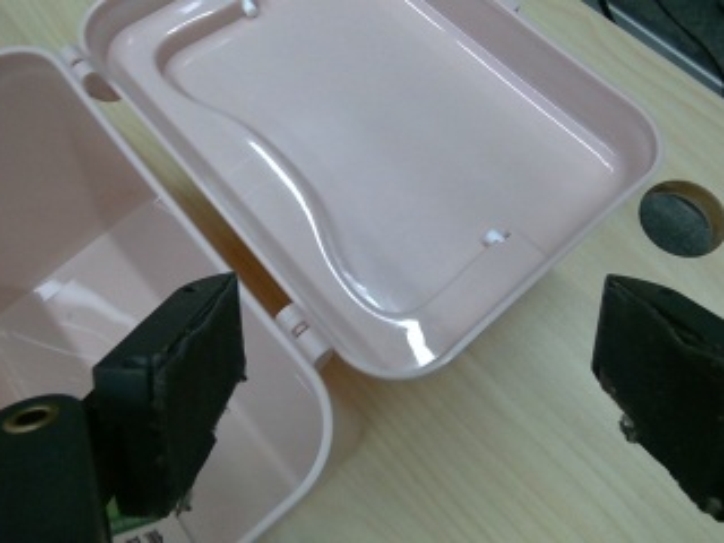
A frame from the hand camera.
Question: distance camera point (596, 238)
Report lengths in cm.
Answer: 28.5 centimeters.

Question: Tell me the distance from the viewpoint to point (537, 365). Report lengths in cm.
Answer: 26.6 centimeters.

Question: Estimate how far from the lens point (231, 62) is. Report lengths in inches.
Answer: 9.2 inches.

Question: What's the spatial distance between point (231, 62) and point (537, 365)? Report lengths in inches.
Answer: 8.7 inches.

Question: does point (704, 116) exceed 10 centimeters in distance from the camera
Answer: Yes.

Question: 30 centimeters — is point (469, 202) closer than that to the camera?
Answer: Yes.

